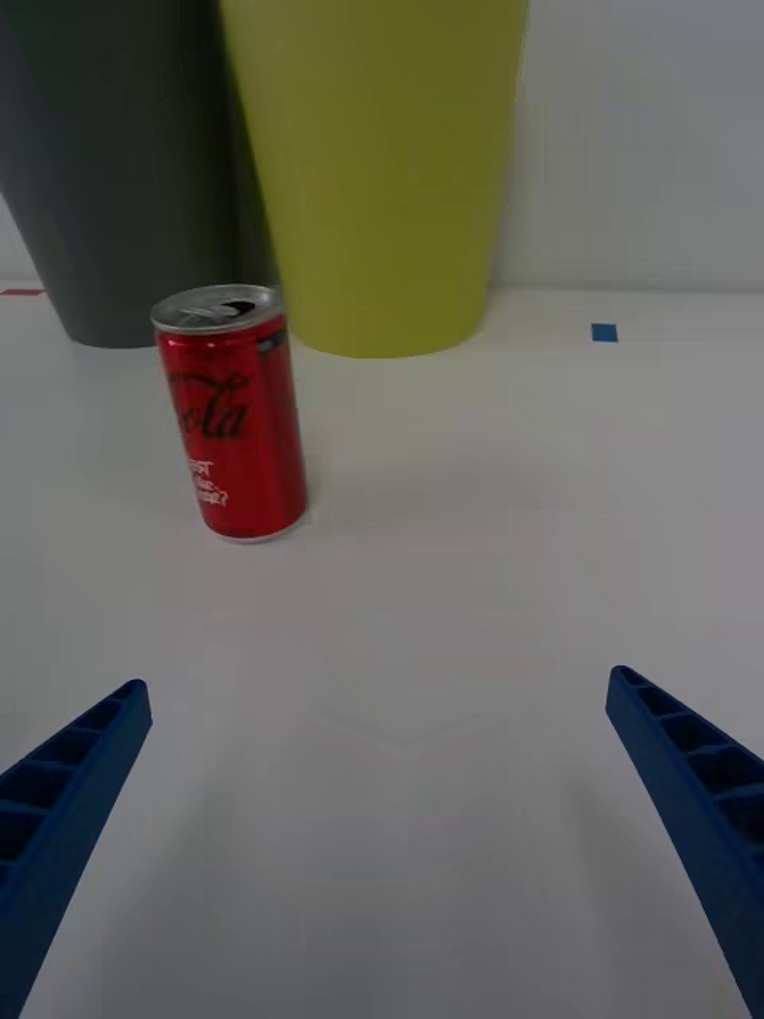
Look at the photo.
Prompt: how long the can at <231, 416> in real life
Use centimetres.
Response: 10.9

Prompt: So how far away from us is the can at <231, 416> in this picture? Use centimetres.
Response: 24.7

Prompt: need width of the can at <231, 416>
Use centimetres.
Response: 4.8

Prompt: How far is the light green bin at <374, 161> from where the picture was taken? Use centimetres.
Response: 37.0

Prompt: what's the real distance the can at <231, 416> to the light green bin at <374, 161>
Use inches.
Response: 8.6

